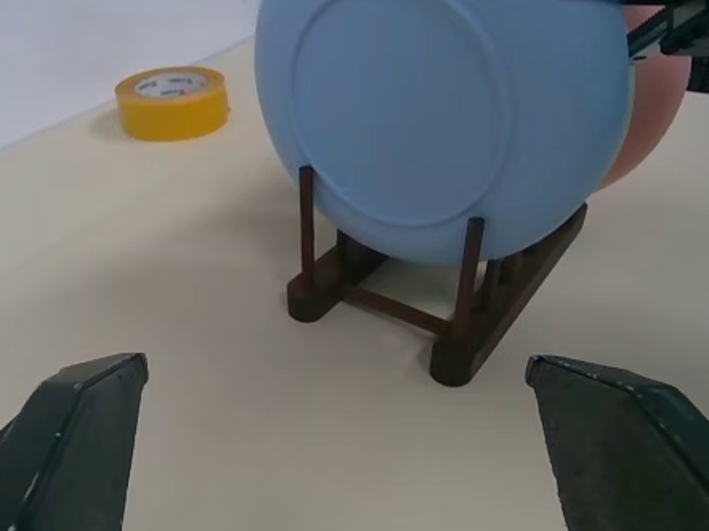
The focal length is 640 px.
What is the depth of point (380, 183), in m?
0.29
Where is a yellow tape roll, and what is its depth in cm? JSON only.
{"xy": [172, 101], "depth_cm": 54.2}
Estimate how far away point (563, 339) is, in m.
0.33
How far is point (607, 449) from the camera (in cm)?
8.1
